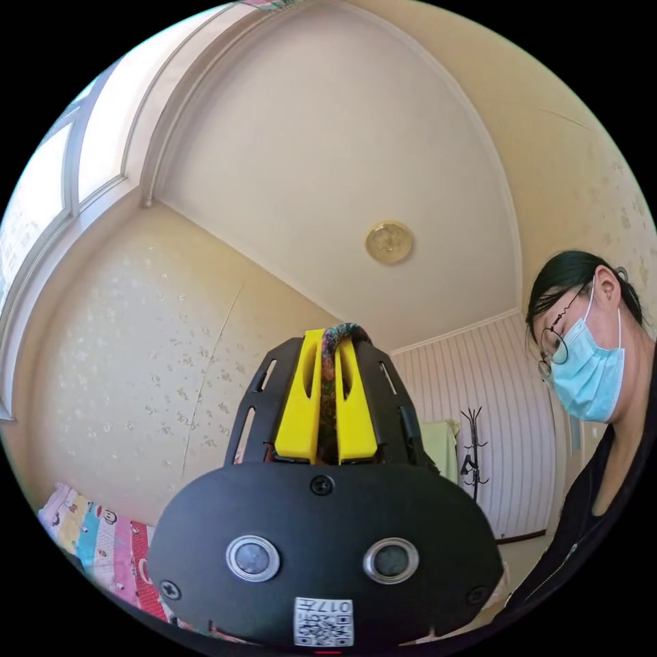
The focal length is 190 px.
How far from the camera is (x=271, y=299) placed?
6.783 ft

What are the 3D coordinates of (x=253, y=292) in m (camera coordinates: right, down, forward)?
(-0.828, -0.455, 1.926)

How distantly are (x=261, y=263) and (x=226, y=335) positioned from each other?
1.012m

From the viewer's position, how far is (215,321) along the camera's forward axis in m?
1.515

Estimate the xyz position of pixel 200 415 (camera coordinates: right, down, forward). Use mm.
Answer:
(-974, 595, 1164)

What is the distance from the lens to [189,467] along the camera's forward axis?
36.97 inches

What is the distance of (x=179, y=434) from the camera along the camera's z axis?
996 millimetres

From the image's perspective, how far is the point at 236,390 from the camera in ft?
4.778

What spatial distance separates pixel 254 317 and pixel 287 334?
1.332 ft

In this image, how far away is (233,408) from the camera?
136.4 cm

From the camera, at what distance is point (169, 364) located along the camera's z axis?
1.119 meters

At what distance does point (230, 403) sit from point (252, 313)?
0.896 metres

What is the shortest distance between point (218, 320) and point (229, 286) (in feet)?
1.317

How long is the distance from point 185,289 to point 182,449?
1288 mm

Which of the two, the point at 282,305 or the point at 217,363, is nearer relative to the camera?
the point at 217,363

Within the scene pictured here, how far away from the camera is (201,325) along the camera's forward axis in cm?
140.9

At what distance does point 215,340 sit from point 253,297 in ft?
2.104

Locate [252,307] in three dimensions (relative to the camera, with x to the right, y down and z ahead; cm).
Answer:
(-79.8, -28.3, 185.5)

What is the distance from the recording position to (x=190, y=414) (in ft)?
3.654
